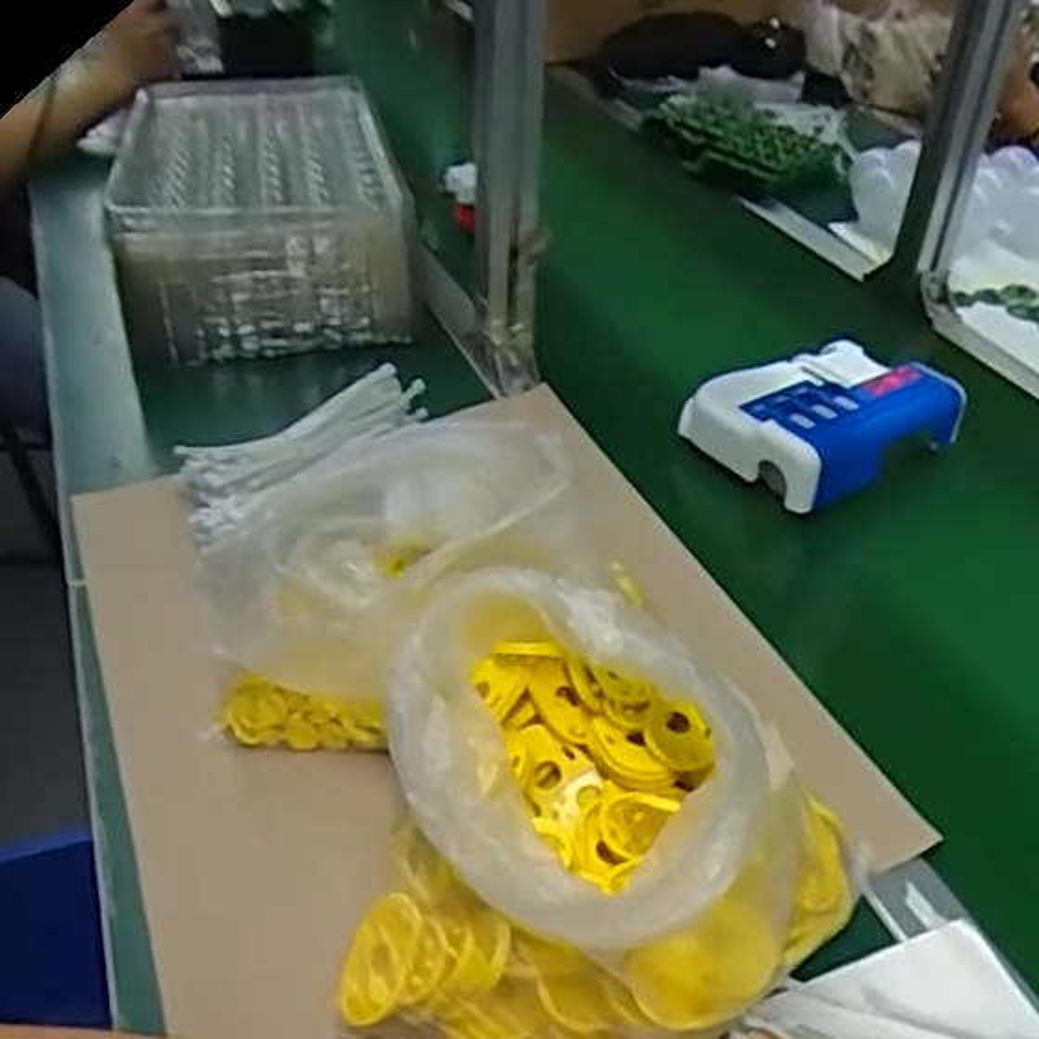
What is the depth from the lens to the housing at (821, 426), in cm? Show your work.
Edges: (711, 459), (960, 384)
True size across the line of sight ≈ 20.1 cm
Size in the image = √((960 − 711)² + (459 − 384)²) = 260 px
Focal length ≈ 1050 px
Distance from the camera = focal length × true size / size in the image = 1050 × 20.1 / 260 = 81.2 cm
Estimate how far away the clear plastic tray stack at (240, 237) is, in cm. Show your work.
Edges: (105, 219), (414, 219)
True size across the line of sight ≈ 29.0 cm
Size in the image = 414 − 105 = 309 px
Distance from the camera = focal length × true size / size in the image = 1050 × 29.0 / 309 = 98.5 cm
